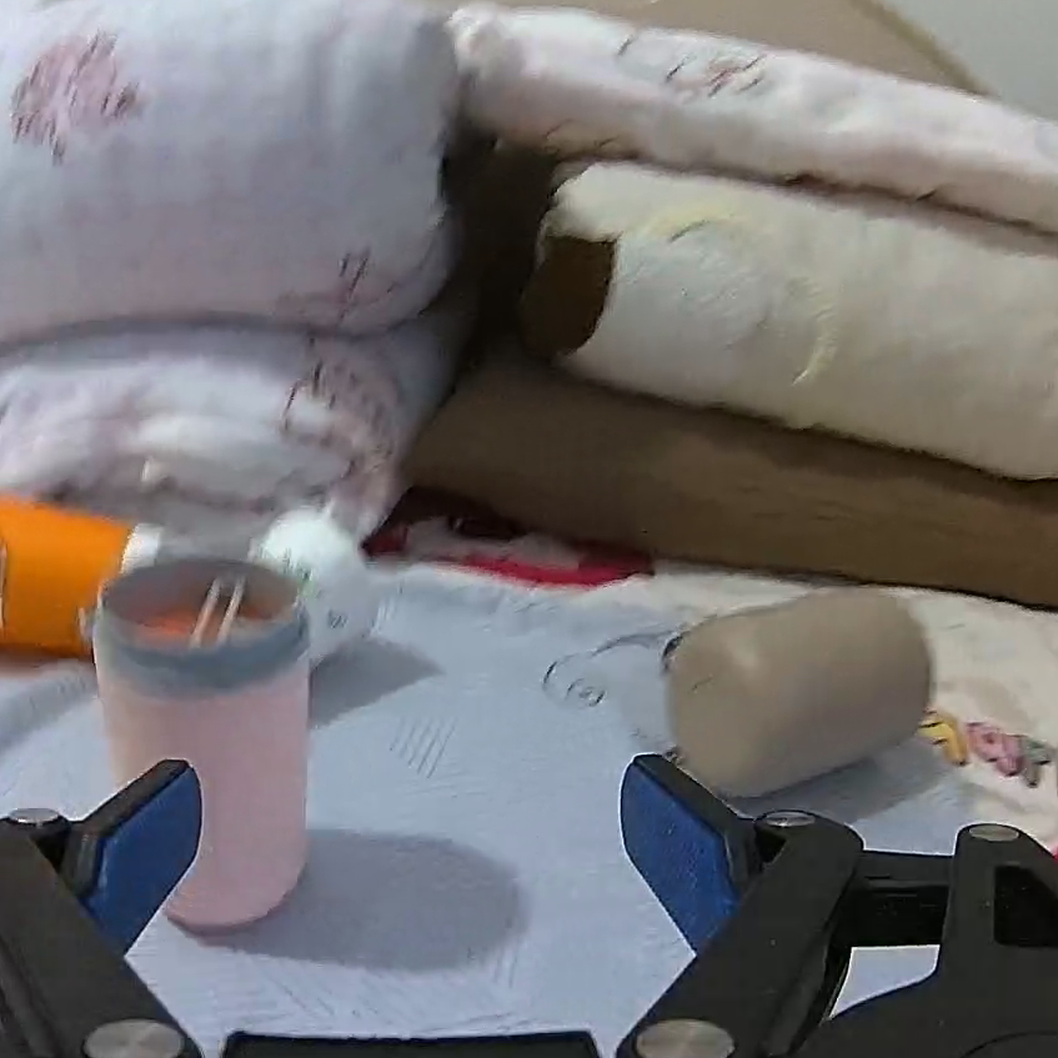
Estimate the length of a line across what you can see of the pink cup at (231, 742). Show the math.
Physical size ≈ 5.8 cm
Opposite edges: (110, 746), (306, 740)
Size in pixels = √((306 − 110)² + (746 − 740)²) = 196 px
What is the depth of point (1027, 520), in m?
0.549
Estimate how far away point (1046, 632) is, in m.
0.538
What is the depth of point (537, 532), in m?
0.654
